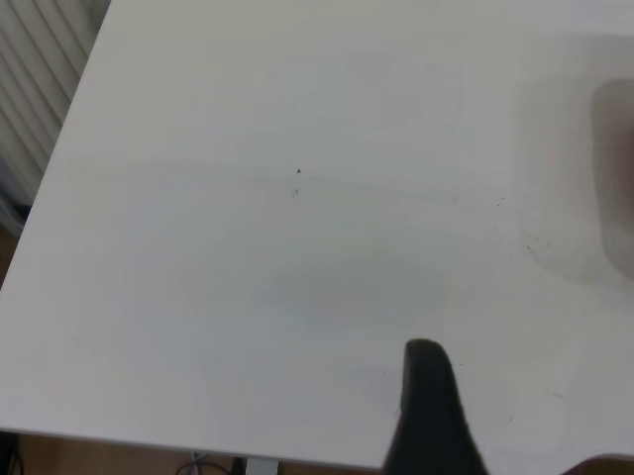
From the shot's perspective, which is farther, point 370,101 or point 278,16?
point 278,16

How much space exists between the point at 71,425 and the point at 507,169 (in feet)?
1.269

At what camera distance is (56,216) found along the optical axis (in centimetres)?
49.5

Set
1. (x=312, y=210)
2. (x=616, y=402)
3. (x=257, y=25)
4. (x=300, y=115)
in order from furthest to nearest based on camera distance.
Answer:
(x=257, y=25)
(x=300, y=115)
(x=312, y=210)
(x=616, y=402)

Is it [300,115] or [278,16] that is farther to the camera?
[278,16]

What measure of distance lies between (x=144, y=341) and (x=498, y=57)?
0.399 metres

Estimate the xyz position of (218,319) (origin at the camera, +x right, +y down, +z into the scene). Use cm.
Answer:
(-7.9, 5.6, 45.3)

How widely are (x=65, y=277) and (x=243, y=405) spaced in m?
0.173

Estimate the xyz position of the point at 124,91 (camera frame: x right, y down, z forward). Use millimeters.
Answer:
(-180, -139, 553)

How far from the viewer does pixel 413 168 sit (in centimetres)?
51.1

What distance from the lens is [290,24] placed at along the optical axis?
58.7 centimetres

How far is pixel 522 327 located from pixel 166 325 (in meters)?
0.262

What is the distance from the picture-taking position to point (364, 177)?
508mm

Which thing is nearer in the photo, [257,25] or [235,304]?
[235,304]

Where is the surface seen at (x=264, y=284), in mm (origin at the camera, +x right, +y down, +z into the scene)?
(-46, 31, 465)

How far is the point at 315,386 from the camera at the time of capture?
0.429 m

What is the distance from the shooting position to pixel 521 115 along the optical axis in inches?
21.05

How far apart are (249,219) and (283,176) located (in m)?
0.049

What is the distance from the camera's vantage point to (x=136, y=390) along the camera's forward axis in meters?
0.430

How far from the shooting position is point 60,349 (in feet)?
1.459

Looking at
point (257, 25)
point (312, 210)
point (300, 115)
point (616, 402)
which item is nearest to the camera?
point (616, 402)

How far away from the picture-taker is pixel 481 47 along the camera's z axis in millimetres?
571

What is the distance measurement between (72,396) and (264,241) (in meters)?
0.177
